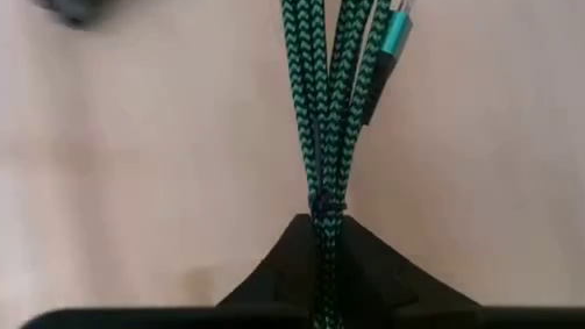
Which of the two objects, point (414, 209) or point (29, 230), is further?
point (29, 230)

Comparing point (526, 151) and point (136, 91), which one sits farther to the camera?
point (136, 91)

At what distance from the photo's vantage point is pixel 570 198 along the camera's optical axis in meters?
0.132

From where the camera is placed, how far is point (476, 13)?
14.1 centimetres

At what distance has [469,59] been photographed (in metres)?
0.142

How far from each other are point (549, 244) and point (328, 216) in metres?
0.090

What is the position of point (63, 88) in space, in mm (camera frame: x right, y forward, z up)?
(-119, 194, 39)

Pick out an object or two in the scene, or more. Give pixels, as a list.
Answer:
- teal plug (390, 41)

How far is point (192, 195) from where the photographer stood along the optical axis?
172mm

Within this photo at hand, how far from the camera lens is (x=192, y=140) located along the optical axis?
173 millimetres

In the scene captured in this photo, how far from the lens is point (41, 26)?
0.198 meters

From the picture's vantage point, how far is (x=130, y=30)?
7.19 inches

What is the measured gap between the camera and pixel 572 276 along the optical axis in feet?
0.431

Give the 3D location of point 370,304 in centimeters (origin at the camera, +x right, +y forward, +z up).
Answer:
(1.4, 6.9, -2.6)

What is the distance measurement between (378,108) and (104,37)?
0.139 metres

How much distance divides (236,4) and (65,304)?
0.564ft

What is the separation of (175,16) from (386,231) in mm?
136
